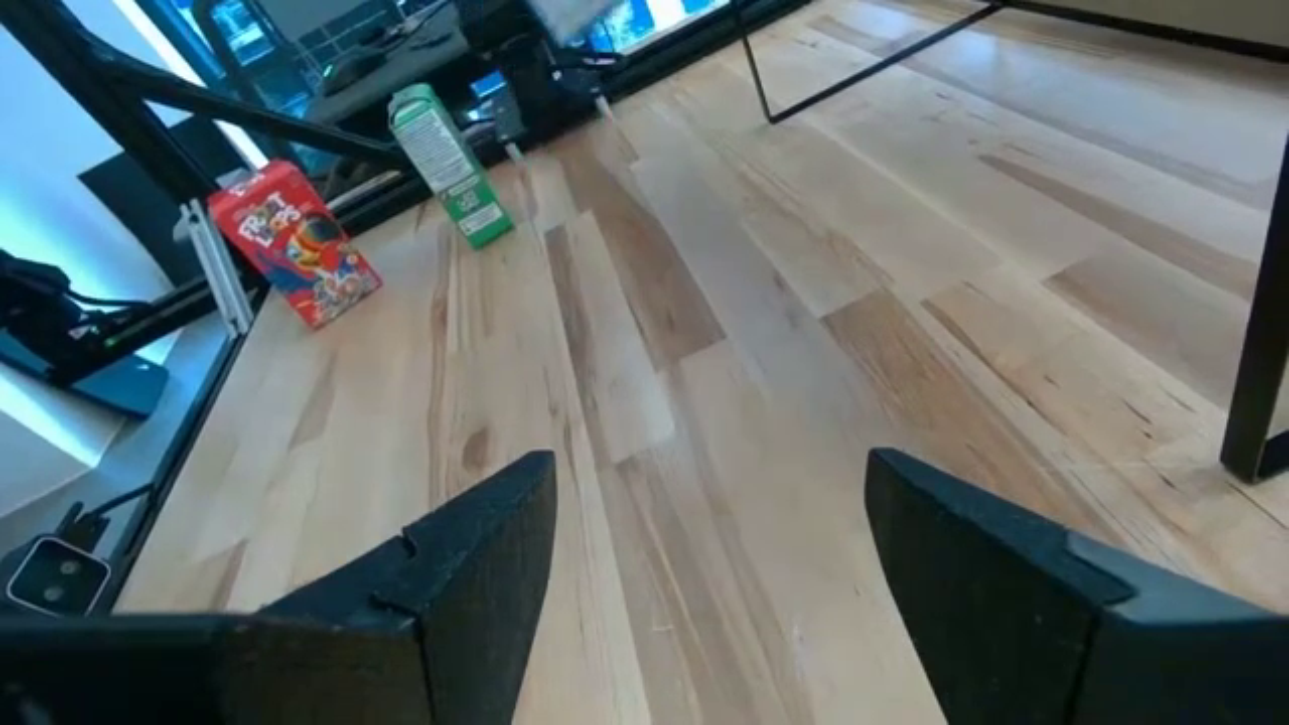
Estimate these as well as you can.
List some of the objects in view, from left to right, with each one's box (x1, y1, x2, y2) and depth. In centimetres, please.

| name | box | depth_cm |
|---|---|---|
| black metal frame | [91, 336, 246, 616] | 45.5 |
| red juice carton | [209, 161, 383, 328] | 52.7 |
| green milk carton | [389, 83, 514, 250] | 49.7 |
| black metal frame | [604, 0, 812, 101] | 71.9 |

